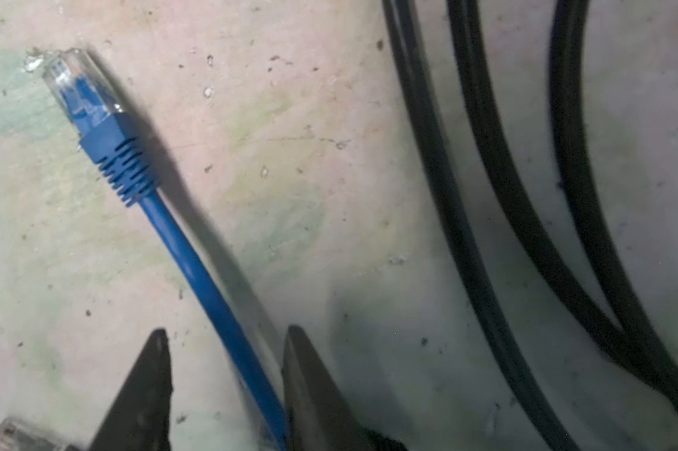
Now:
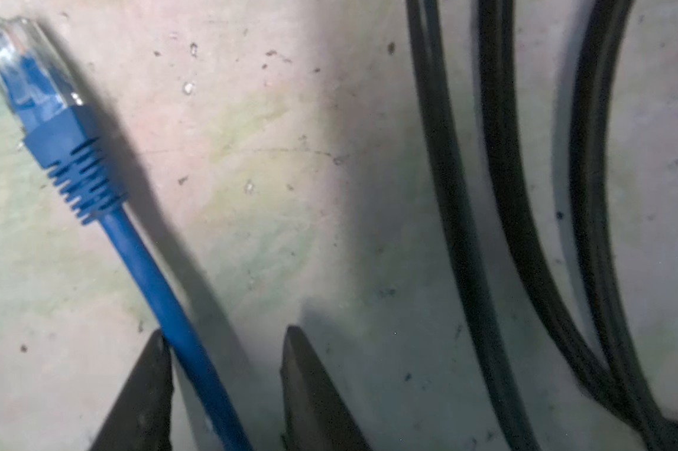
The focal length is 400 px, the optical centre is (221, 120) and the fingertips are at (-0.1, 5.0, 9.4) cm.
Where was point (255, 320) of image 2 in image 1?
[277, 289]
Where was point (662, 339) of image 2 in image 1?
out of view
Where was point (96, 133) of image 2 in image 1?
[134, 134]
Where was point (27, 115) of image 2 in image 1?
[81, 123]
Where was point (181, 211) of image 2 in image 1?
[208, 194]
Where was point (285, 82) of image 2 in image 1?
[288, 81]
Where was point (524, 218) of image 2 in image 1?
[513, 187]
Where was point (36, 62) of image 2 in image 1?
[87, 81]
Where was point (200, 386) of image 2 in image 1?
[231, 350]
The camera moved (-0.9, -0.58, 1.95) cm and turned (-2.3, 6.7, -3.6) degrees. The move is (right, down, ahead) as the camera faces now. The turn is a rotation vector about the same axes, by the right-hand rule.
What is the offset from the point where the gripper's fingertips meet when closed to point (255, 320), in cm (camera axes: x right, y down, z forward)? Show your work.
Same point in image 1: (277, 289)
Lens distortion: small
Without the rotation = (277, 289) rotated by (2.3, -6.7, 3.6) degrees = (219, 271)
Parallax in y = 271 - 320 = -49 px
Pixels from centre = 271 - 120 = 151 px
Depth = (focal length × move down - pixels from centre × move ahead) / parallax = (400 × (-0.58) - 151 × 1.95) / (-49) = (-232 - 294.45) / (-49) = -526.45 / (-49) = 10.7 cm
Right of the camera ≈ 0.9 cm
Down from the camera ≈ 5.0 cm
From the fingertips = (right, down, depth) - fingertips = (0.9, 5.0, 10.7) - (-0.1, 5.0, 9.4) = (1.0, 0.0, 1.3) cm
Between the fingers? maybe
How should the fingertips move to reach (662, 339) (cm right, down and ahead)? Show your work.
Same point in image 1: out of view, so can't triangulate
Estimated depth ≈ 12.1 cm
Right of the camera ≈ 13.5 cm
Down from the camera ≈ 6.2 cm
From the fingertips = (right, down, depth) - fingertips = (13.5, 6.2, 12.1) - (-0.1, 5.0, 9.4) = (13.6, 1.2, 2.7) cm
Between the fingers? no
